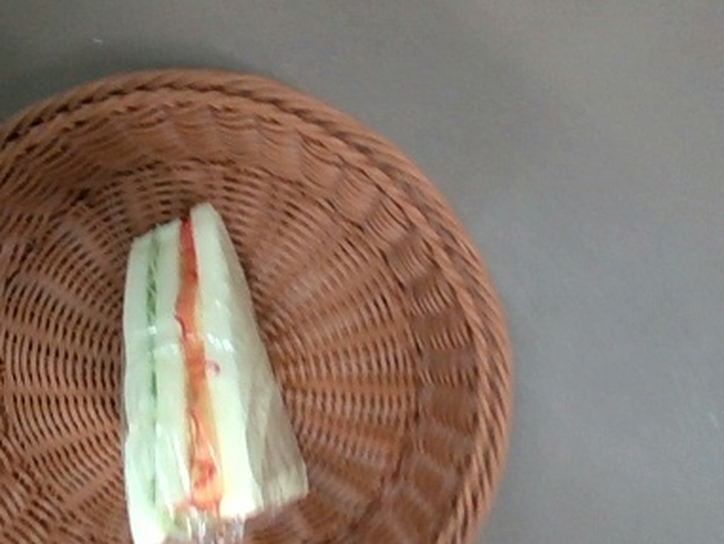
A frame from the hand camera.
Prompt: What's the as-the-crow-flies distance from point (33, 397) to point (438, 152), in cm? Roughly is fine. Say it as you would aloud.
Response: twenty-four centimetres

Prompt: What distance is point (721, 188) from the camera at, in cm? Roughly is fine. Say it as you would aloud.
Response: thirty-eight centimetres

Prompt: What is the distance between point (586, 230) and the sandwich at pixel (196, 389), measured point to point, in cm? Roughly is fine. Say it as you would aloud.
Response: twenty-one centimetres

